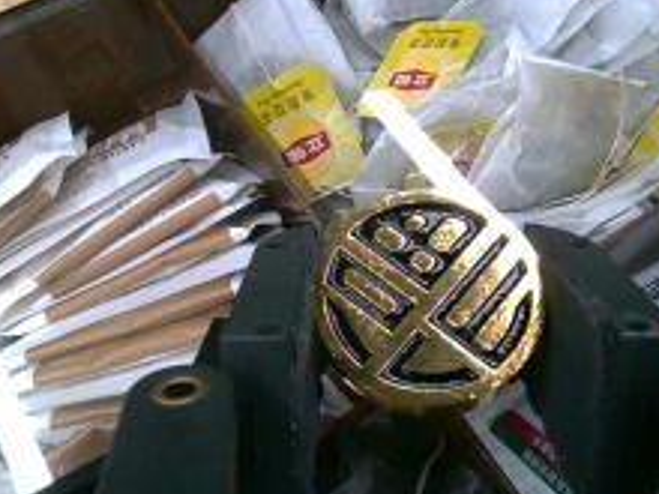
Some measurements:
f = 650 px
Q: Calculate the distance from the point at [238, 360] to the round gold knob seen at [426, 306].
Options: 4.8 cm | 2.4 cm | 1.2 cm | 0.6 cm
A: 2.4 cm
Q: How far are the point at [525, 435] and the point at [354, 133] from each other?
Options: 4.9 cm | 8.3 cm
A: 8.3 cm
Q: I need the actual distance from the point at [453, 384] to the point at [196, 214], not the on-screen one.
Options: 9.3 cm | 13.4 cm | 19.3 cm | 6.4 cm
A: 9.3 cm
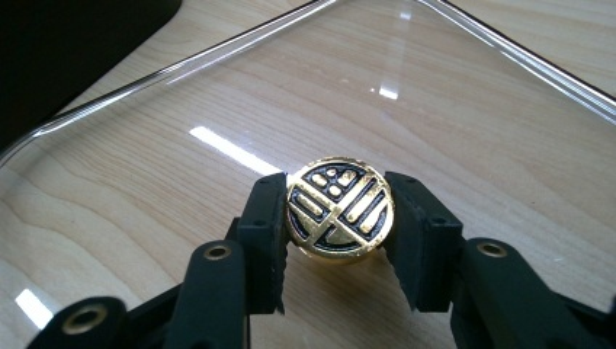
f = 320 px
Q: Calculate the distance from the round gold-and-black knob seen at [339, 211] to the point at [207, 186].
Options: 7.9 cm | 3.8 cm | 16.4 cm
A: 7.9 cm
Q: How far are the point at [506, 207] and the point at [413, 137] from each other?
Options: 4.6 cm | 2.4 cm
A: 4.6 cm
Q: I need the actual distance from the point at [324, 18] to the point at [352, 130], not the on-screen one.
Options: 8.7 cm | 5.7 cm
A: 8.7 cm
